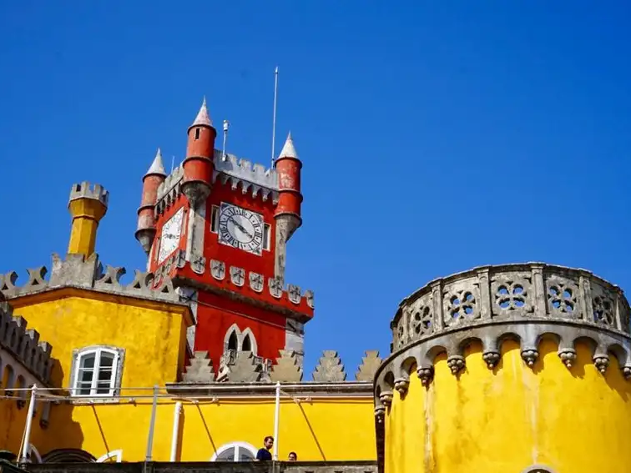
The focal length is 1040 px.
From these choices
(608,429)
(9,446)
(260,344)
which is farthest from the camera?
(260,344)

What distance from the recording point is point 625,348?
612 inches

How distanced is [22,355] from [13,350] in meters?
0.50

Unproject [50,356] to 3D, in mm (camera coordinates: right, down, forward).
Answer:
(-6582, 2986, 25997)

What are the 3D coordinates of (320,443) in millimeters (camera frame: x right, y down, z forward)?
(126, 4810, 24190)

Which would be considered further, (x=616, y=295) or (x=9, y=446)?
(x=9, y=446)

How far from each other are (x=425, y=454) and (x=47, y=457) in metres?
12.0

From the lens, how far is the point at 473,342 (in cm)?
1564

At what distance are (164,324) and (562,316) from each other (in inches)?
551

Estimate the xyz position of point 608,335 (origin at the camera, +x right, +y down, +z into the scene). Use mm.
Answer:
(4367, 1483, 15455)

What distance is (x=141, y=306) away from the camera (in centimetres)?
2716

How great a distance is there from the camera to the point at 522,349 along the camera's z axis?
15.2 metres

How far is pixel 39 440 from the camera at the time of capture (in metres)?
24.4

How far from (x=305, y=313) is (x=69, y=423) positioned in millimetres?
20975

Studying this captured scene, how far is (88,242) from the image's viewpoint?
30.6m

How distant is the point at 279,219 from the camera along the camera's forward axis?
4889 centimetres

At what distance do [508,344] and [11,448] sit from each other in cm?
1264

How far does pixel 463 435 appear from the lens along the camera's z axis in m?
15.1

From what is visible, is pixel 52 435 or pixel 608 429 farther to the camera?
pixel 52 435

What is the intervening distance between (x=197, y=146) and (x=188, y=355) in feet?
46.3

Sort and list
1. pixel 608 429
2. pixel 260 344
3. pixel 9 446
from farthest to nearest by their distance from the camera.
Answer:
pixel 260 344, pixel 9 446, pixel 608 429

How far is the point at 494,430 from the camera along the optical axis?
14897mm
